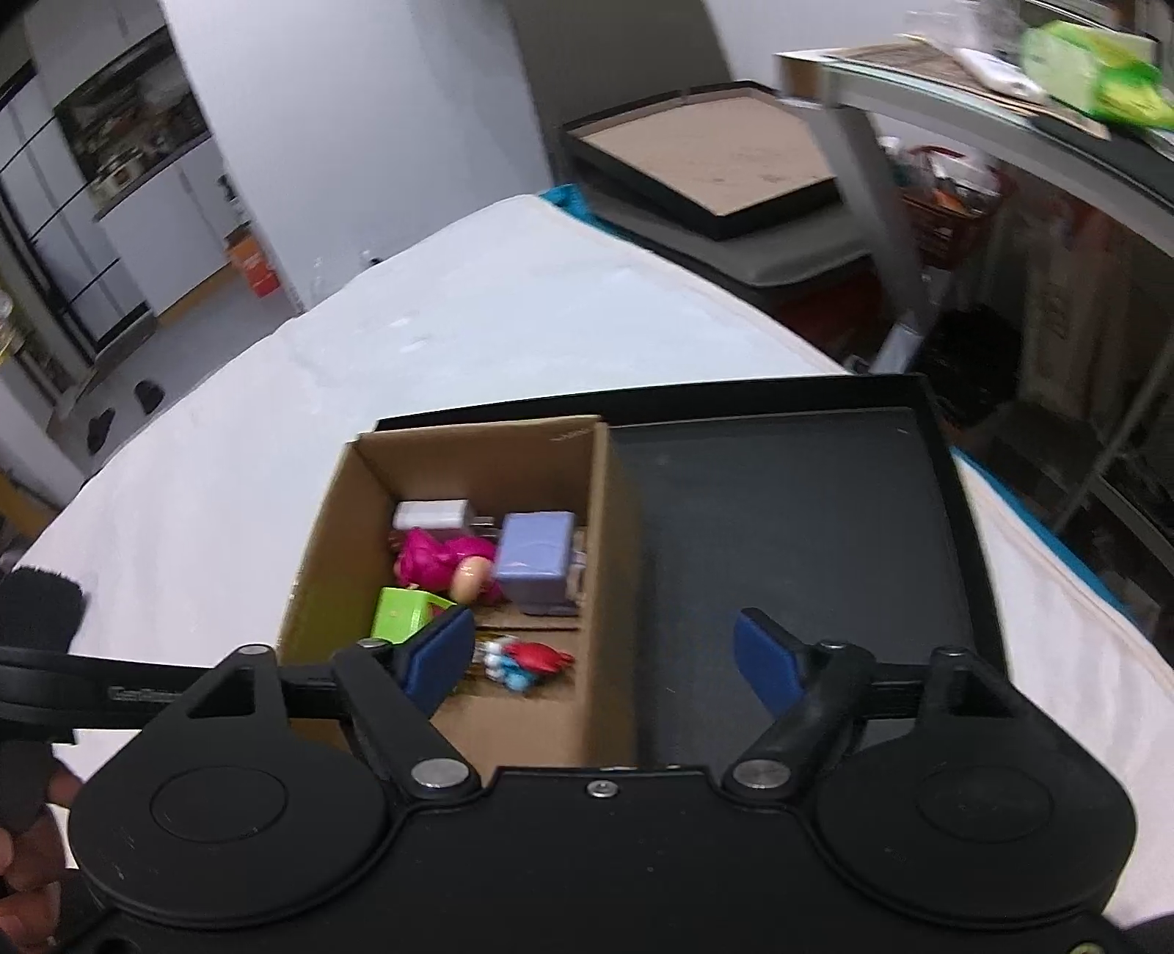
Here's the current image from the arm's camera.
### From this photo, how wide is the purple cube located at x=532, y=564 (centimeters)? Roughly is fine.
Approx. 4 centimeters

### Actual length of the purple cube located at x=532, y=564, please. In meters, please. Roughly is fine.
Approx. 0.06 meters

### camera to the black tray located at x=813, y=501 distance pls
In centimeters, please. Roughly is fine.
Approx. 32 centimeters

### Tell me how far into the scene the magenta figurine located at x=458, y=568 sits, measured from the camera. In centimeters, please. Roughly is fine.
Approx. 29 centimeters

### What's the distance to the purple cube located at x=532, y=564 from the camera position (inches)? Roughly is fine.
Approx. 11 inches

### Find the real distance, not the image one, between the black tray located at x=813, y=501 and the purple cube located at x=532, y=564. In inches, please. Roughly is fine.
Approx. 7 inches

